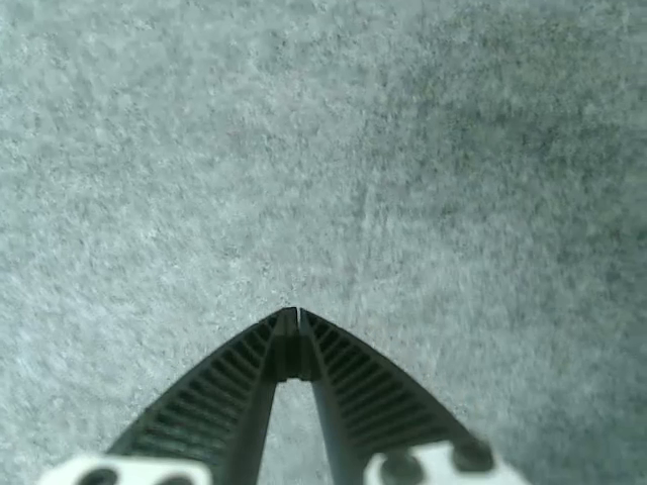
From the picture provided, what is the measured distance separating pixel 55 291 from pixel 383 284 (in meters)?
0.18

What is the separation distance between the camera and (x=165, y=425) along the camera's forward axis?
8.5 centimetres

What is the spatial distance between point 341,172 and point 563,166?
10.5 cm

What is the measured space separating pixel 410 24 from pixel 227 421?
0.19 m

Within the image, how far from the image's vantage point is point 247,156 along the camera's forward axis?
22.9 centimetres

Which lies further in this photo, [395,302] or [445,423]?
[395,302]

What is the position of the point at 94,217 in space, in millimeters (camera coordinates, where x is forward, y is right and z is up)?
(244, -121, 13)

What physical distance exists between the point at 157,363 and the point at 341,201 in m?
0.14

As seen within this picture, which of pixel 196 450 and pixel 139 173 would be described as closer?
pixel 196 450

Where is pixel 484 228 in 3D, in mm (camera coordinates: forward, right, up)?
(224, 80, 7)

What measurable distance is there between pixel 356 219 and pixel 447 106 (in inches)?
2.69

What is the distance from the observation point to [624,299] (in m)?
0.22

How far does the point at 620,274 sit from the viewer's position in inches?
8.71

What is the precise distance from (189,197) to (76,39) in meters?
0.10

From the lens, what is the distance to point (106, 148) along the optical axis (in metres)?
0.24

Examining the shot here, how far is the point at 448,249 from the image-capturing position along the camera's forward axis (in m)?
0.23

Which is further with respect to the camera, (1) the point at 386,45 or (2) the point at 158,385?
(2) the point at 158,385

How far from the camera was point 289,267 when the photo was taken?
236 mm

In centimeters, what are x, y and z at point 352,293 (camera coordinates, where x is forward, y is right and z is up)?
(23.6, 1.6, -2.6)

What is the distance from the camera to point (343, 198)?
228 mm

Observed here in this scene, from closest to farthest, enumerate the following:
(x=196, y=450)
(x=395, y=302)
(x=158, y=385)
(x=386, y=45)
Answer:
(x=196, y=450)
(x=386, y=45)
(x=395, y=302)
(x=158, y=385)

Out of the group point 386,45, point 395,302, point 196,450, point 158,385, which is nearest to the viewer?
point 196,450

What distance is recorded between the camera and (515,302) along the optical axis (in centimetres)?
22.9
